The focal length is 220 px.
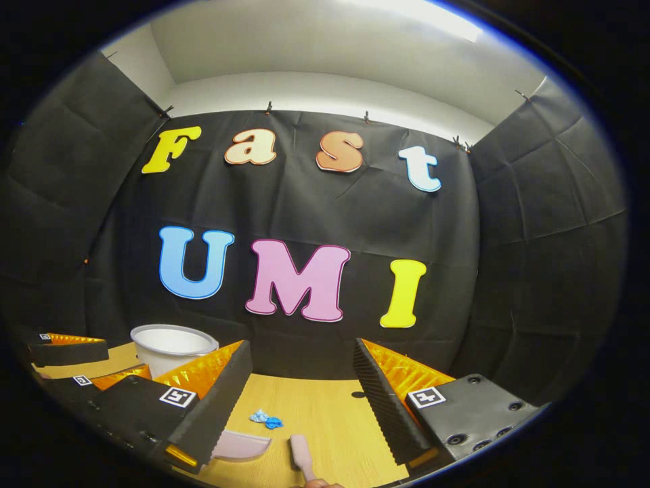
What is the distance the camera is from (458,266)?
759mm

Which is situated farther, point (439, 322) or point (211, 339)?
point (439, 322)

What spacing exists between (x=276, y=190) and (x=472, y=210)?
2.772 feet

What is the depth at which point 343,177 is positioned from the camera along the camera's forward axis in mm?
748

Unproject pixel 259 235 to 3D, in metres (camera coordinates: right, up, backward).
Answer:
(-0.210, 0.032, -0.667)

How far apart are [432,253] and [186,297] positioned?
91.7cm

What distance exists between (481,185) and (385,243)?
651 mm

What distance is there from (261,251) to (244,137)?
528 millimetres

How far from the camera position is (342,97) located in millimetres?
834

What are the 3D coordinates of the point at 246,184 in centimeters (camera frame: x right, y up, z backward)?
(-26.8, 23.8, -68.8)

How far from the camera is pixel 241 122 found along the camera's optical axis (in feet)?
2.386

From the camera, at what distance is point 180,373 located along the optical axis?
2.92 inches

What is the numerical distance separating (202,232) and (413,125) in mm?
1106

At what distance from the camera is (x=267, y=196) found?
69.2cm

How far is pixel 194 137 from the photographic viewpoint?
0.668 meters

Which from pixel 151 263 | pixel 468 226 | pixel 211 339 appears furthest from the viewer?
pixel 468 226

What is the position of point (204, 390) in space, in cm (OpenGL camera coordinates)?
(-5.5, -7.8, -6.5)

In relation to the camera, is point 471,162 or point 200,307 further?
point 471,162

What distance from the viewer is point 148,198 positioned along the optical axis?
1.961 ft

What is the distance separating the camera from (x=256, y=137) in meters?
0.725

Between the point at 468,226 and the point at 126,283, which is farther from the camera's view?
the point at 468,226

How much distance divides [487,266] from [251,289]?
37.07 inches

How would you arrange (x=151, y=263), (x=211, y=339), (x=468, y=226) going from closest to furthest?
(x=211, y=339), (x=151, y=263), (x=468, y=226)
